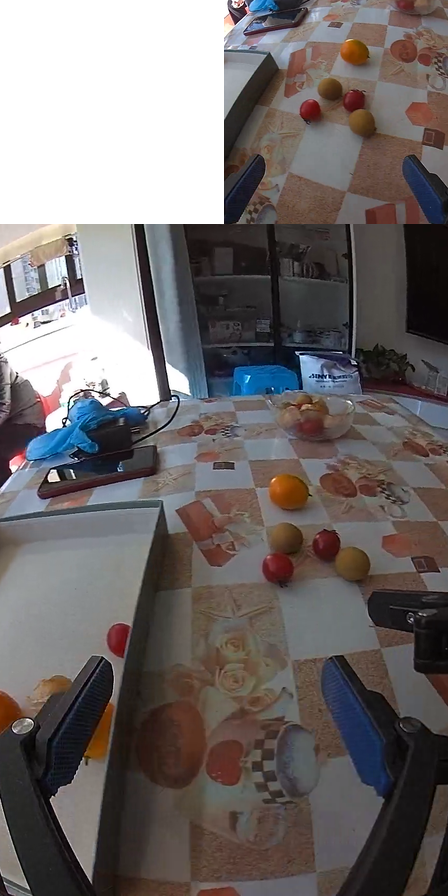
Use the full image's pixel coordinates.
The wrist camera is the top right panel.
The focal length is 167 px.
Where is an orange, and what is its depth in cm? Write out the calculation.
Pixel: (354, 52)
Edge pixels: (339, 52), (369, 52)
Size in the image = 369 − 339 = 30 px
True size ≈ 3.7 cm
Distance from the camera = focal length × true size ÷ size in the image = 167 × 3.7 ÷ 30 = 20.6 cm
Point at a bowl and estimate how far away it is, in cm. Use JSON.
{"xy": [428, 3], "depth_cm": 22.2}
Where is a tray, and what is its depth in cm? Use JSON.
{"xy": [242, 95], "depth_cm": 18.9}
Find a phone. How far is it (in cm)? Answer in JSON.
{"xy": [277, 21], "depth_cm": 32.7}
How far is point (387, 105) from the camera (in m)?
0.18
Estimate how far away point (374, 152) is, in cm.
15.6
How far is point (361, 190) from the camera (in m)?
0.14
